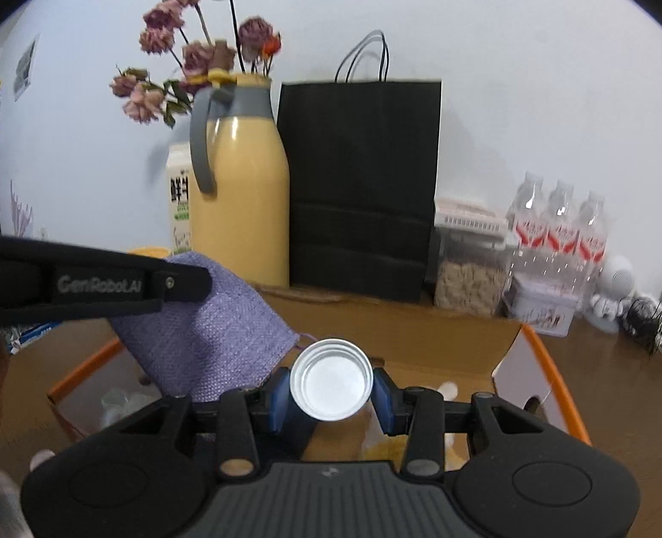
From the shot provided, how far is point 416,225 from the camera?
425 mm

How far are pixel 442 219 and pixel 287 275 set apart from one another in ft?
0.728

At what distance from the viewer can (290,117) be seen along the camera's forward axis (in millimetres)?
456

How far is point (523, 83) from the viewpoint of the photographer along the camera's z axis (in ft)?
1.310

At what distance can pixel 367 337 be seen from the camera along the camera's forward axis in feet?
1.005

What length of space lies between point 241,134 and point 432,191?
10.00 inches

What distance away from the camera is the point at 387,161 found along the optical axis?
1.374ft

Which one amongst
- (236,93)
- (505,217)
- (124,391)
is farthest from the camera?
(505,217)

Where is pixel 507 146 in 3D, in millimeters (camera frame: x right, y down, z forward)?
(296, -214, 448)

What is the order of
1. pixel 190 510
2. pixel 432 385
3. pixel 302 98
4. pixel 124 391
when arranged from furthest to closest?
pixel 302 98
pixel 432 385
pixel 124 391
pixel 190 510

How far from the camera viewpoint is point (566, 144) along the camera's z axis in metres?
0.403

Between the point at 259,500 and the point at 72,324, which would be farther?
the point at 72,324

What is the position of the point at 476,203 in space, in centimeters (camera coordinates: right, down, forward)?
(24.4, -11.5, 49.0)

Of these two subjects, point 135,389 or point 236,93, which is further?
point 236,93

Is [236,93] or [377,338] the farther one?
[236,93]

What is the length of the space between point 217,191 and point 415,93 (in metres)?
0.286

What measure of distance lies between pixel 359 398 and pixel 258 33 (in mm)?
456

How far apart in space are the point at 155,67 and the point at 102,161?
35.2 centimetres

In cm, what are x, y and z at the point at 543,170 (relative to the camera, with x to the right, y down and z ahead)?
(36.2, -17.8, 43.5)

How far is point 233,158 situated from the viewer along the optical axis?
342mm

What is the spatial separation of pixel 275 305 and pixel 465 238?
25.2 cm

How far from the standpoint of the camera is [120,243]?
827mm

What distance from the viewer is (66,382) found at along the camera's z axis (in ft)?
0.470
